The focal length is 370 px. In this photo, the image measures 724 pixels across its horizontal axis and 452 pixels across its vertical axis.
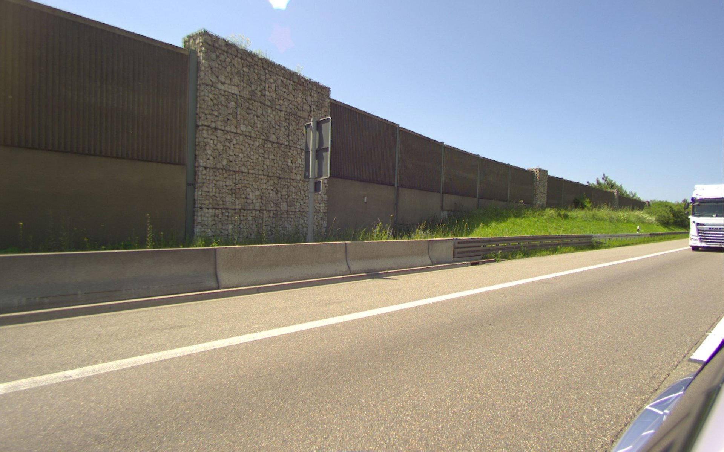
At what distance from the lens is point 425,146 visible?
1981cm

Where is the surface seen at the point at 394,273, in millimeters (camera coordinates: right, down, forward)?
(1065, 1422, 10707)

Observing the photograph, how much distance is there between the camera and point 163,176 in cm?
897

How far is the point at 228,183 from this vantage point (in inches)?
397

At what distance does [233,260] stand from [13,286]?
3.47 metres

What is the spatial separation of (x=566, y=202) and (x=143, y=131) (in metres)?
38.7

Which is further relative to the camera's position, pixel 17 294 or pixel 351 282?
pixel 351 282

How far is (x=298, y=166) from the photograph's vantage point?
12.3m

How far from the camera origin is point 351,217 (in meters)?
15.1

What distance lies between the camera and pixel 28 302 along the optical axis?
5734 mm

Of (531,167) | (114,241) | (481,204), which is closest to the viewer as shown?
(114,241)

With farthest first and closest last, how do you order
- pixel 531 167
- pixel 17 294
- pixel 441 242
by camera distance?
pixel 531 167 → pixel 441 242 → pixel 17 294

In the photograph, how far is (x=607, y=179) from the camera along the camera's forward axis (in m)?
59.1

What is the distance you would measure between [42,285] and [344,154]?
10366mm

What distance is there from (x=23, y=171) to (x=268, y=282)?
514 cm

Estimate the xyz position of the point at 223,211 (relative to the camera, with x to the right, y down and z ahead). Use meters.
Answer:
(-3.57, -0.26, 9.99)

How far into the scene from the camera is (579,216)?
113 ft

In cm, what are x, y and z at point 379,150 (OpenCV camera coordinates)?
(98, -299, 1643)

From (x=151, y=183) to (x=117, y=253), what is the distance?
265cm

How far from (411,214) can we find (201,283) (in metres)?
12.9

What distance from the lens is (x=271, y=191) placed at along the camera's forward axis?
11403 millimetres

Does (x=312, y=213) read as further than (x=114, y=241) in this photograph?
Yes

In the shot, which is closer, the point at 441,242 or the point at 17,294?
the point at 17,294
